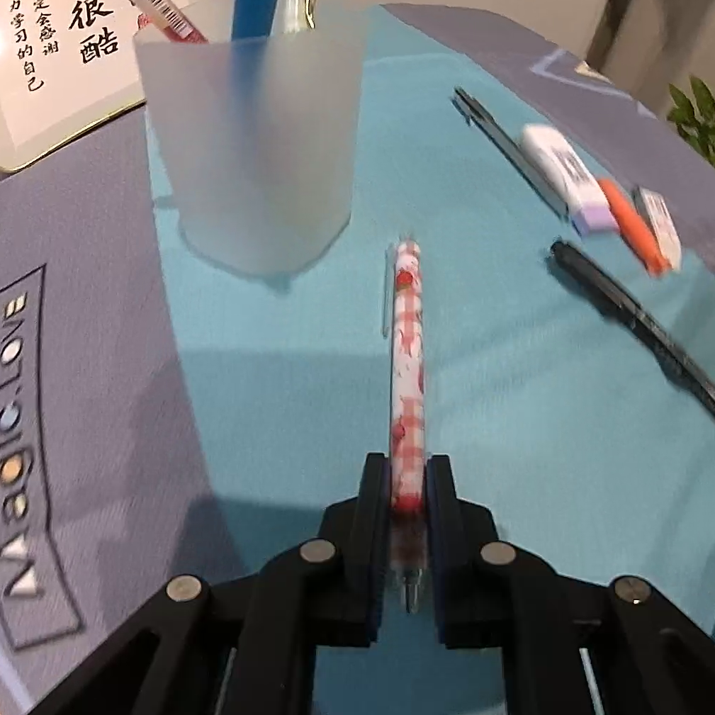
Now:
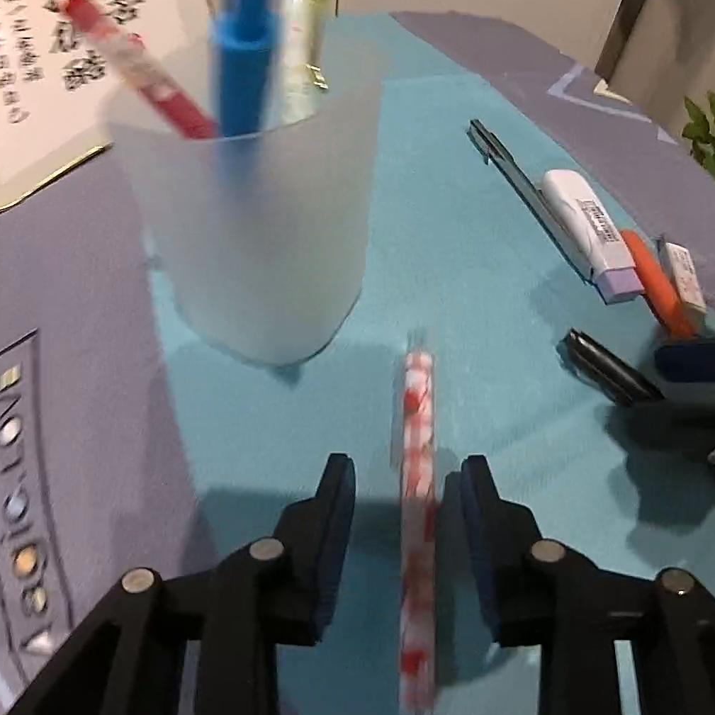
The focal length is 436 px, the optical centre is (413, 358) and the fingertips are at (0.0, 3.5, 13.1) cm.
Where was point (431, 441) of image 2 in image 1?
[422, 317]
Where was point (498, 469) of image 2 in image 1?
[479, 370]
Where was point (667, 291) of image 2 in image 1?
[642, 229]
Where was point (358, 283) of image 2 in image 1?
[347, 211]
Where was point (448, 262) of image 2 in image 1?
[431, 201]
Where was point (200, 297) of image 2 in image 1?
[202, 218]
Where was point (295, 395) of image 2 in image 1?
[286, 303]
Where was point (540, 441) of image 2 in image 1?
[519, 345]
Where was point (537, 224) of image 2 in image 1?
[515, 171]
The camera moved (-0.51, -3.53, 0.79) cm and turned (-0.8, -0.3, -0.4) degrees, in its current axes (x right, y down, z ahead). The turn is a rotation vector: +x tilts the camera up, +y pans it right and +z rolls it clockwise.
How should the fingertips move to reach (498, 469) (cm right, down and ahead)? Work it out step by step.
Match in image 1: (479, 370)
Lens distortion: small
With the camera's turn undone = (479, 370) rotated by (0.8, 0.3, 0.4) degrees = (481, 364)
Disparity in y = 364 - 469 = -105 px
Pixels from centre = 364 - 358 = 6 px
Depth = (focal length * move down - pixels from centre * move ahead) / disparity = (436 * (-3.53) - 6 * 0.79) / (-105) = (-1539.08 - 4.74) / (-105) = -1543.82 / (-105) = 14.7 cm
Right of the camera ≈ 3.0 cm
Down from the camera ≈ 3.9 cm
Offset = (right, down, depth) - fingertips = (3.0, 3.9, 14.7) - (0.0, 3.5, 13.1) = (3.0, 0.4, 1.6) cm
Between the fingers? maybe
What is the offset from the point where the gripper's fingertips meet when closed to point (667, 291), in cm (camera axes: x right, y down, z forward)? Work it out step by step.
Match in image 1: (642, 229)
Lens distortion: too large to triangulate
Depth ≈ 18.3 cm
Right of the camera ≈ 12.3 cm
Down from the camera ≈ -3.2 cm
Offset = (right, down, depth) - fingertips = (12.3, -3.2, 18.3) - (0.0, 3.5, 13.1) = (12.3, -6.7, 5.2) cm
Between the fingers? no
